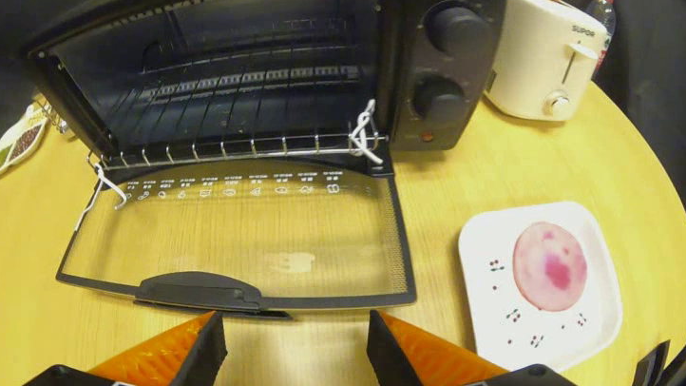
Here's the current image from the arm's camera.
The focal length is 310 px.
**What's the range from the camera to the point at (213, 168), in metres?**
~0.259 m

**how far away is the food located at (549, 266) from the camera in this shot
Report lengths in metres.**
~0.203 m

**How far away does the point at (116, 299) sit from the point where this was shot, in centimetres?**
~18.2 cm

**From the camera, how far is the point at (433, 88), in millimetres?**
~189 mm

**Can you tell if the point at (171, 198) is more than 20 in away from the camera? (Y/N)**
N

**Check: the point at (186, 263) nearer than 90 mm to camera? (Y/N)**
N

